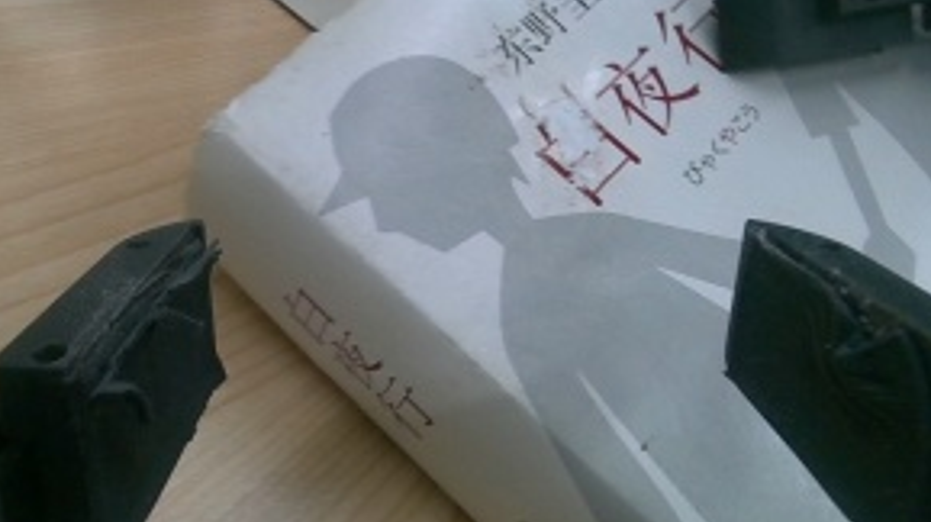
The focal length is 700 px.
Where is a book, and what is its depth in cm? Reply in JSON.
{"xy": [484, 182], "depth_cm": 14.2}
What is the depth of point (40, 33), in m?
0.22
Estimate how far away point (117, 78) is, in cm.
22.0
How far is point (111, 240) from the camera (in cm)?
17.7
